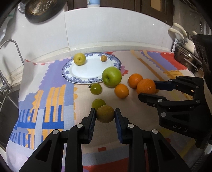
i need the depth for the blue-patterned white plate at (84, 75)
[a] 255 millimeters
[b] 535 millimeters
a
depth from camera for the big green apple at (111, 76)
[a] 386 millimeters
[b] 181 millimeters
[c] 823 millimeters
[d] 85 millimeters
b
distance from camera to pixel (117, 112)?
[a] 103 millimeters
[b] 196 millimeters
a
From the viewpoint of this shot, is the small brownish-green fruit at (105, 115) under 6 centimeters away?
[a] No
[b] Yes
a
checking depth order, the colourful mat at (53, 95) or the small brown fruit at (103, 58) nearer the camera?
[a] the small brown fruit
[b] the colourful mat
b
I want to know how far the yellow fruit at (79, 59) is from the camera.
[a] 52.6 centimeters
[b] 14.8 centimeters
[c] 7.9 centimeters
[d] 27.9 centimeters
d
